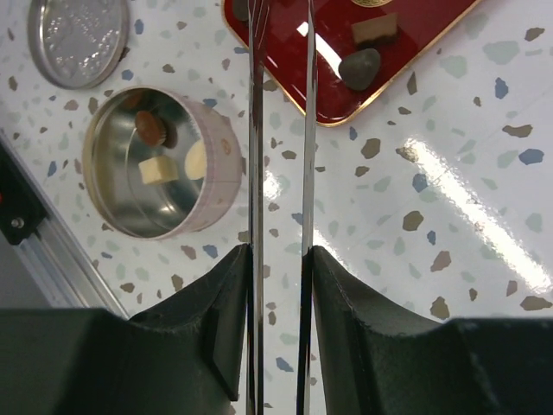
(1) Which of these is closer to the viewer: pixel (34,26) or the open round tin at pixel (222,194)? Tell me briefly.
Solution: I'd say the open round tin at pixel (222,194).
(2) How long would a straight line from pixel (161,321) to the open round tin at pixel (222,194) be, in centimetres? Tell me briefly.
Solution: About 24.4 centimetres.
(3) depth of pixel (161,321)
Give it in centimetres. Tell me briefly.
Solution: That's 6.8 centimetres.
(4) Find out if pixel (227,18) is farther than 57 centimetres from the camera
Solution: No.
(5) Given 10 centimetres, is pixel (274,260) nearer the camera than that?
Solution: No.
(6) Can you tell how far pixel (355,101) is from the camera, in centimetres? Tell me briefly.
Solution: 29.0 centimetres.
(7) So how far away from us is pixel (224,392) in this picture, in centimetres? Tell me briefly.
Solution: That's 8.5 centimetres.
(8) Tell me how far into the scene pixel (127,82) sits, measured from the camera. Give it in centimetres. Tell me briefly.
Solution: Depth: 36.8 centimetres.
